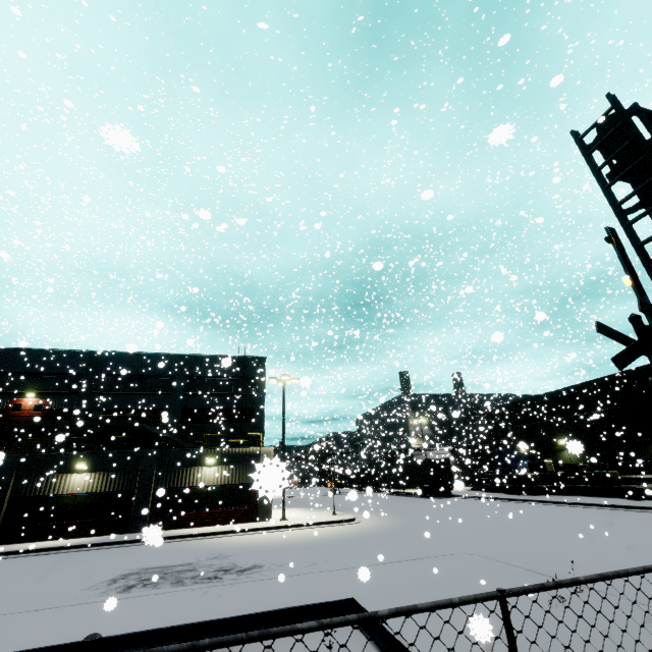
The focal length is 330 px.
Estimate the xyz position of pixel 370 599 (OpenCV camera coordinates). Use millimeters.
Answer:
(1016, 6270, 7473)

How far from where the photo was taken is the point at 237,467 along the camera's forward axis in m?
23.8

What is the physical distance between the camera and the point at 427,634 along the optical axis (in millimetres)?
5715

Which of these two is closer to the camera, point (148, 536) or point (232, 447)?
point (148, 536)

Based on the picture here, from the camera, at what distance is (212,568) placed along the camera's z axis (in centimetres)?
1201

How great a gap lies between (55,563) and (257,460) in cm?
1206

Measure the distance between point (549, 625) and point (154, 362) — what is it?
34.6 meters

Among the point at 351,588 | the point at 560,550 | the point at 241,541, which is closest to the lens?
the point at 351,588

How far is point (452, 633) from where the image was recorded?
571cm

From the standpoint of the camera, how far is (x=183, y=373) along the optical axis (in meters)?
33.1

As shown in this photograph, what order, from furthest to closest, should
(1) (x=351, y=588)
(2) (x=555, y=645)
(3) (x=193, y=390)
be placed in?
(3) (x=193, y=390) > (1) (x=351, y=588) > (2) (x=555, y=645)

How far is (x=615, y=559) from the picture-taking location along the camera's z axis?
10.3 meters

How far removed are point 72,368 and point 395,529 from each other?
31510mm

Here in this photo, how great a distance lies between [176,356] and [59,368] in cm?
1010

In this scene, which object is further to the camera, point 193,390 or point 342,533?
point 193,390

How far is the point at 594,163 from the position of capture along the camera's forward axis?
6785mm

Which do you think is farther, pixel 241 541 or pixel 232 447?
pixel 232 447

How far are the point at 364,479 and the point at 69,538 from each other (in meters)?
42.0

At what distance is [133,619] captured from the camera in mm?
7086

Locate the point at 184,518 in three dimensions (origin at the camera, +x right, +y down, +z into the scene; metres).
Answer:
(-9.43, 12.83, 21.78)

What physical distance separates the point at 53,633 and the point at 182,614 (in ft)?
8.08

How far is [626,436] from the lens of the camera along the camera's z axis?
25953 mm

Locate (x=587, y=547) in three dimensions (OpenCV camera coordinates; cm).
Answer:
(959, 813, 1196)
